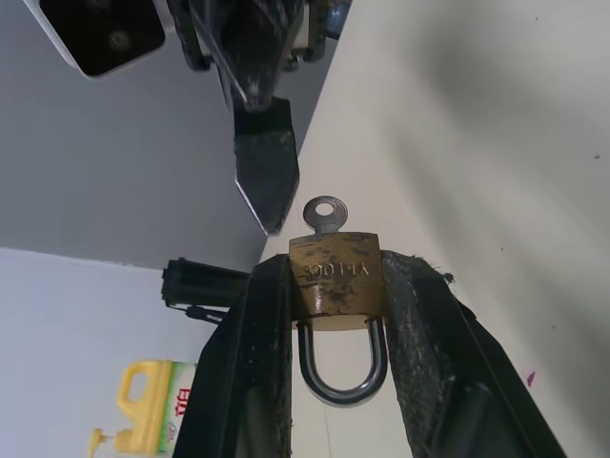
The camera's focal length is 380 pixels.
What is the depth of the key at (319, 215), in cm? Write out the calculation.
Actual size: about 1.3 cm
Edges: (303, 215), (347, 215)
Apparent size = 347 - 303 = 44 px
Depth = focal length * actual size / apparent size = 380 * 1.3 / 44 = 11.2 cm
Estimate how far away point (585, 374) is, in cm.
13.7
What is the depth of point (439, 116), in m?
0.266
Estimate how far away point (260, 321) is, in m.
0.070
